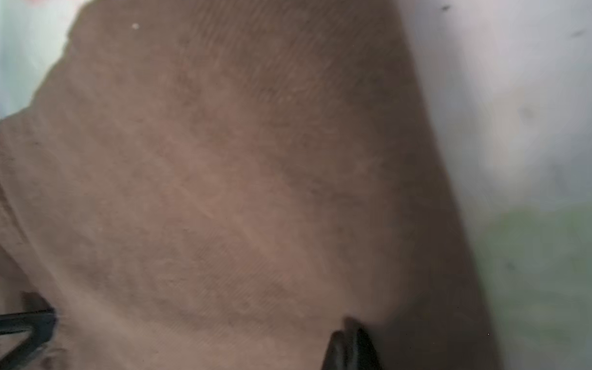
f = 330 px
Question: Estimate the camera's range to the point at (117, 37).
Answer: Approximately 9.2cm.

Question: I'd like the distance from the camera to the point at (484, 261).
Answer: Approximately 7.4cm.

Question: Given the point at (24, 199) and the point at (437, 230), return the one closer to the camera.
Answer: The point at (437, 230).

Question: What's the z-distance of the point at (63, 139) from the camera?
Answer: Approximately 14.3cm.

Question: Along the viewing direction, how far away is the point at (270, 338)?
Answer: Approximately 12.1cm.

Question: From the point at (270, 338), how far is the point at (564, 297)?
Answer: Approximately 9.0cm.

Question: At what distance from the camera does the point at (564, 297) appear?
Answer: Approximately 6.4cm.

